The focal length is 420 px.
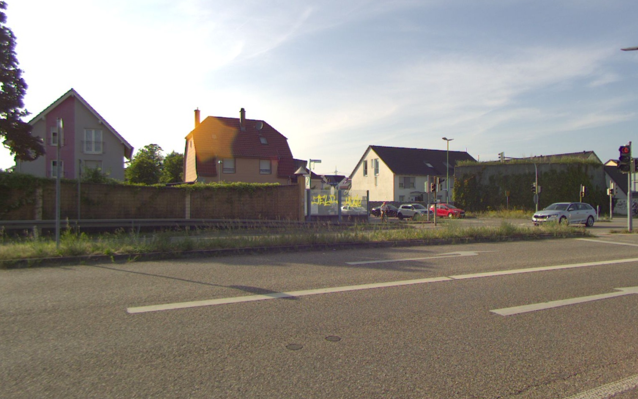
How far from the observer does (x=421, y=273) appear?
727 centimetres

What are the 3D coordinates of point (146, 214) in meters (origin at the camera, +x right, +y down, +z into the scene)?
(-7.46, 0.61, 18.32)

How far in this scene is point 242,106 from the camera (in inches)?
1841

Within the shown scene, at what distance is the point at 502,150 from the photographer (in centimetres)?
3631

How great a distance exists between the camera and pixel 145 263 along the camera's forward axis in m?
7.86

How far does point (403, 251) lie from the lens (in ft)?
33.0

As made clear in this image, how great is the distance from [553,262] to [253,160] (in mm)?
37418

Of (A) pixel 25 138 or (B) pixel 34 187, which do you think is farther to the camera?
(A) pixel 25 138

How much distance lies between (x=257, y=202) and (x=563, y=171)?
43.8 metres

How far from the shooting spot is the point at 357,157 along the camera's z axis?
6841 cm

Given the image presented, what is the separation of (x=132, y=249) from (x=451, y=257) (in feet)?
22.4

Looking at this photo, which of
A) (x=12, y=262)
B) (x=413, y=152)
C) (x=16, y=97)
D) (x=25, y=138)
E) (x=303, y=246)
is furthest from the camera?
(x=413, y=152)

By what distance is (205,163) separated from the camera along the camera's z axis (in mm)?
41700

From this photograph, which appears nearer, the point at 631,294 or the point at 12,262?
the point at 631,294

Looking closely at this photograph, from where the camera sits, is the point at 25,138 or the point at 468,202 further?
the point at 468,202

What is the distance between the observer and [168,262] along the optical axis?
794 cm

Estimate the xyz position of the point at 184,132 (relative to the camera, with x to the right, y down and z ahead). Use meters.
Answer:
(-15.05, -7.20, 47.14)

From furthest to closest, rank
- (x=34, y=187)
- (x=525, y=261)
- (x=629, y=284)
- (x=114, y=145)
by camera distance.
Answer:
1. (x=114, y=145)
2. (x=34, y=187)
3. (x=525, y=261)
4. (x=629, y=284)

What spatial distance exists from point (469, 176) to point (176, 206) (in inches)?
1699

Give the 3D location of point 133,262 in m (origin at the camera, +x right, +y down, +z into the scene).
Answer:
(-3.48, 1.13, 7.98)

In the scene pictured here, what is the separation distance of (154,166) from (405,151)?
4690 centimetres

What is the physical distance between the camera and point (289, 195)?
75.6 feet

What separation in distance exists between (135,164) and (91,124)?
41.0 metres
